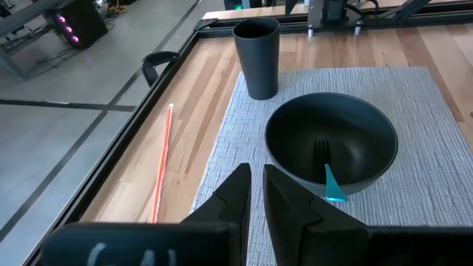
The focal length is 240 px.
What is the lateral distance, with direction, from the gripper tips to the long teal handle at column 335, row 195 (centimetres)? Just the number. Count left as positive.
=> -9
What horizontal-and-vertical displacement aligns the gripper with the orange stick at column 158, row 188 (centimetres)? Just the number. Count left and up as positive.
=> 14, -16
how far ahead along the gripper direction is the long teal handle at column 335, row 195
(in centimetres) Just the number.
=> 12
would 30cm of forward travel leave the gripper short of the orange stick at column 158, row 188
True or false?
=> False
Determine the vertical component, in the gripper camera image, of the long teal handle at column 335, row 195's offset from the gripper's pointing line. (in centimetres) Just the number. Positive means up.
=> -9
